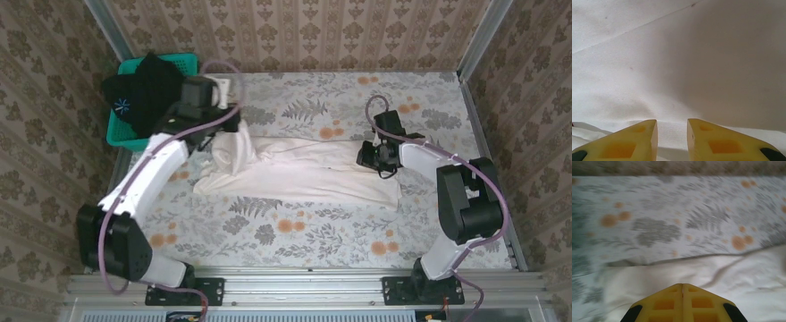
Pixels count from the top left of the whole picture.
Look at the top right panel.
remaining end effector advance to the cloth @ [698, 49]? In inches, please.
1.4 inches
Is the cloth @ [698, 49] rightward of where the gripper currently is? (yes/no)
yes
